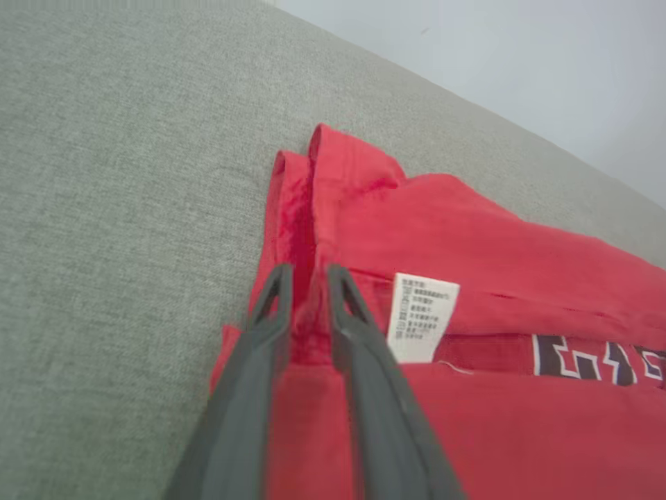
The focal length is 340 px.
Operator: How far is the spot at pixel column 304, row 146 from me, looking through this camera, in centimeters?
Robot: 17.9 cm from the camera.
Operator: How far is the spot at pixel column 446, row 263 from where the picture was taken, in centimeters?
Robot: Estimated at 16.4 cm.
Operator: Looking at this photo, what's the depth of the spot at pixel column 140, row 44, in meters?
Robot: Close to 0.167 m.
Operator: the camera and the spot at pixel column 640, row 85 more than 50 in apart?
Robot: No.
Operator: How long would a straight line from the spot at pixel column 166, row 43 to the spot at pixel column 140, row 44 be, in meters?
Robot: Approximately 0.015 m.
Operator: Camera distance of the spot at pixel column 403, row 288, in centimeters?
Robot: I'd estimate 11.9 cm.
